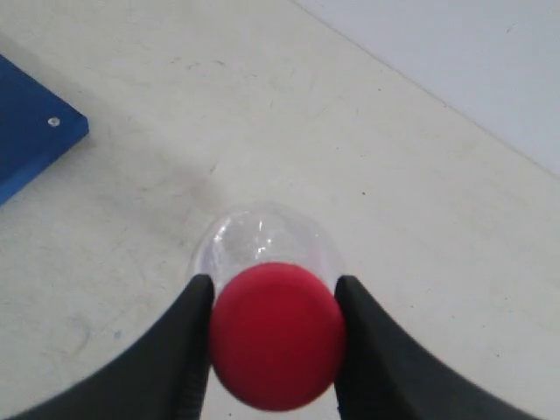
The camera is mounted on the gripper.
The depth at the red cap at column 275, row 335 is 8.6 cm.
The camera's distance to the spot at pixel column 479, row 168 comes out to 42.7 cm.
The camera's distance to the spot at pixel column 190, row 28 comes out to 40.7 cm.
The z-distance from the camera to the spot at pixel column 208, row 117 is 37.1 cm.
The spot at pixel column 451, row 215 sits 39.4 cm from the camera.
The real-world distance between the spot at pixel column 437, row 304 and the red cap at column 275, row 335 is approximately 30.4 cm.
